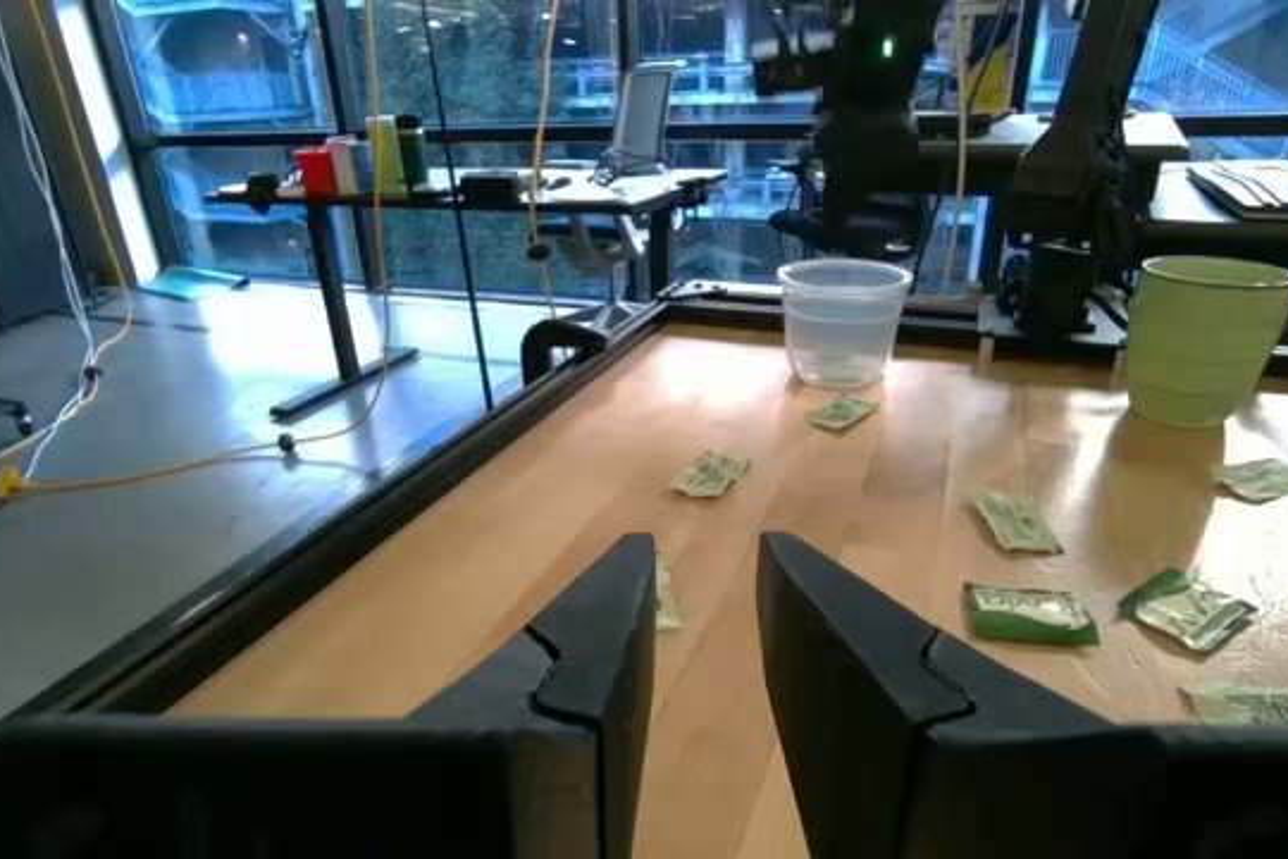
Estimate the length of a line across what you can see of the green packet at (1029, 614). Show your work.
Real size ≈ 5.4 cm
Edges: (969, 609), (1093, 620)
Apparent size = √((1093 - 969)² + (620 - 609)²) = 124 px
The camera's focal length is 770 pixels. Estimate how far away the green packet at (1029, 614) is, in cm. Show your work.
Distance from the camera = focal length × real size / apparent size = 770 × 5.4 / 124 = 33.5 cm
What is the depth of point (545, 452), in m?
0.54
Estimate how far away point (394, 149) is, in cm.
206.4
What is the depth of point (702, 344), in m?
0.74
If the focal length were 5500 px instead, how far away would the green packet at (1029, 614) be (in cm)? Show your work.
Distance from the camera = focal length × real size / apparent size = 5500 × 5.4 / 124 = 239.5 cm
